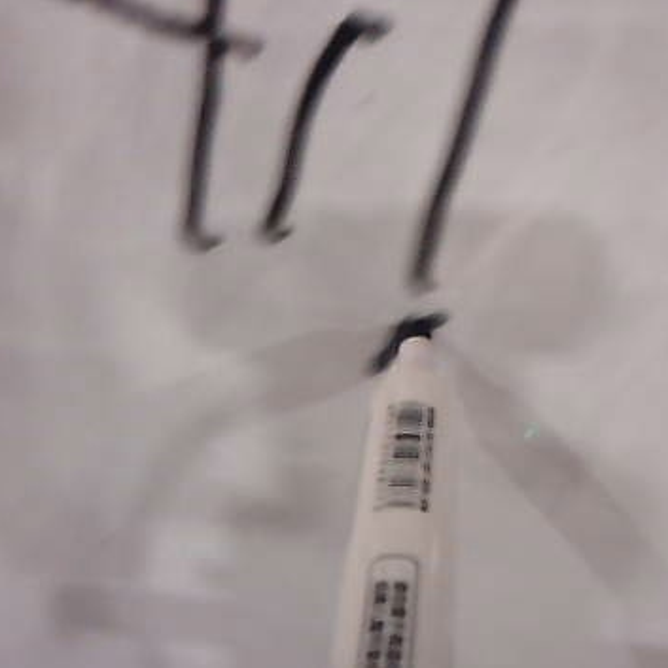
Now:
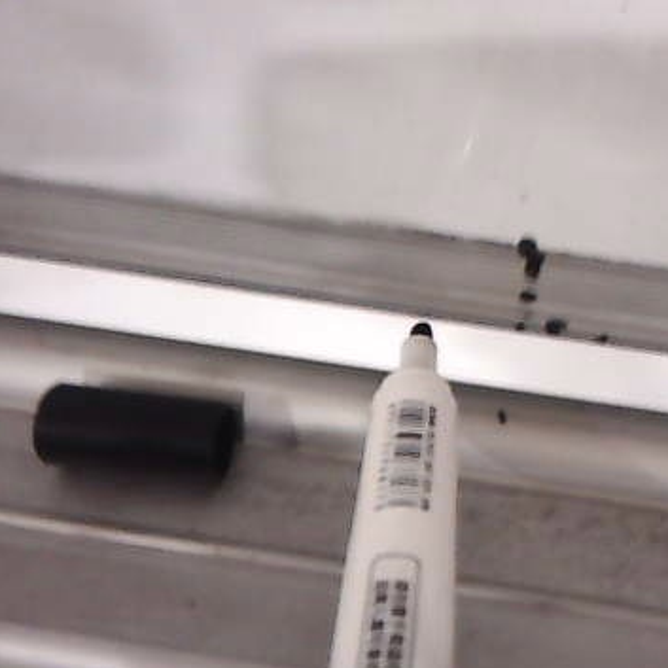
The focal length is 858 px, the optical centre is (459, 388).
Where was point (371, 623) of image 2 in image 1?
moved
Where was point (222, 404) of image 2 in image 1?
out of view
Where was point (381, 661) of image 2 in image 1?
moved
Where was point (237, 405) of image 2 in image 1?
out of view
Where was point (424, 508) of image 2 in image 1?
moved
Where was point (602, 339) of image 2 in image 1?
out of view
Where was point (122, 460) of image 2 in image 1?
out of view
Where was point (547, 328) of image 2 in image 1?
out of view
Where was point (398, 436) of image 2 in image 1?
moved
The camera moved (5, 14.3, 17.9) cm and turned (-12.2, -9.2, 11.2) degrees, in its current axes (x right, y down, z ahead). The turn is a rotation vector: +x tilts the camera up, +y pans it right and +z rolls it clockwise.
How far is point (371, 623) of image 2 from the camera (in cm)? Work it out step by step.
Same point in image 1: it moved, so can't triangulate
Depth ≈ 10.2 cm
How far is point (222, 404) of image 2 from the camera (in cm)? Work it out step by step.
Same point in image 1: out of view, so can't triangulate
Depth ≈ 15.6 cm
